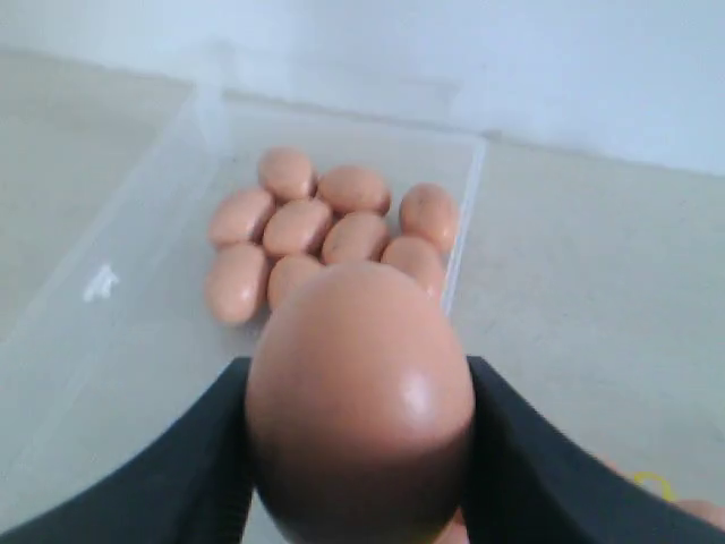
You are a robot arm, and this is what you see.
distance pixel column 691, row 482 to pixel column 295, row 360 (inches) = 11.9
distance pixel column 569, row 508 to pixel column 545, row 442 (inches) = 0.7
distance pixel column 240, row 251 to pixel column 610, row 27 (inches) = 11.6
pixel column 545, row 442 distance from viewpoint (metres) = 0.085
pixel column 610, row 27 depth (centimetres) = 38.7
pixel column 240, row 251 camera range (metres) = 0.370
